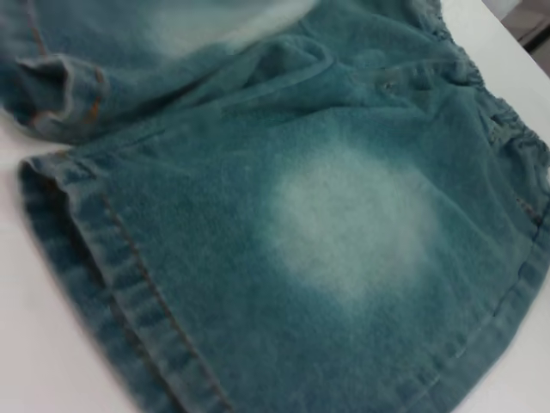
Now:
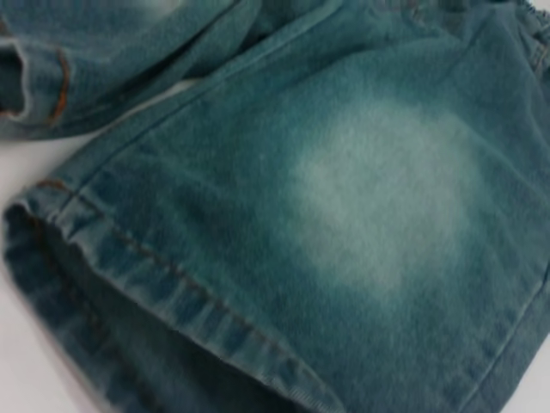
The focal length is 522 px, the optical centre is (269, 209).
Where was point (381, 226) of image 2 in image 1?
[348, 246]
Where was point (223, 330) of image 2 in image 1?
[205, 303]
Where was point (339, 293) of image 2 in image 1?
[307, 292]
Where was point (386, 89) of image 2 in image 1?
[359, 140]
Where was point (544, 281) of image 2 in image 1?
[494, 317]
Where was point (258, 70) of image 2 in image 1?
[251, 108]
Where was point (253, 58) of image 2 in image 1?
[247, 98]
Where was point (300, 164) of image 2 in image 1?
[281, 185]
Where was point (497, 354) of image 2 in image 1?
[446, 368]
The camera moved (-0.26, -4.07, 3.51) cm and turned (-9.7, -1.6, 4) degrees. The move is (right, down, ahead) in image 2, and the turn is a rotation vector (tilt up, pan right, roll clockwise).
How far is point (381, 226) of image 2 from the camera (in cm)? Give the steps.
In image 1: (348, 246)
Lens distortion: small
With the camera's turn undone = (348, 246) rotated by (9.7, 1.6, -4) degrees = (363, 151)
Disparity in y = 151 − 226 = -75 px
Pixels from centre = 151 − 209 = -58 px
Depth = (focal length × move down − pixels from centre × move ahead) ÷ disparity = (522 × (-4.07) − (-58) × 3.51) ÷ (-75) = (-2124.54 − (-203.58)) ÷ (-75) = -1920.96 ÷ (-75) = 25.6 cm
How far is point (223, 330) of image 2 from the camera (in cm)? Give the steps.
In image 1: (205, 303)
Lens distortion: small
With the camera's turn undone = (205, 303) rotated by (9.7, 1.6, -4) degrees = (224, 217)
Disparity in y = 217 − 330 = -113 px
Pixels from centre = 217 − 209 = 8 px
Depth = (focal length × move down − pixels from centre × move ahead) ÷ disparity = (522 × (-4.07) − 8 × 3.51) ÷ (-113) = (-2124.54 − 28.08) ÷ (-113) = -2152.62 ÷ (-113) = 19.0 cm
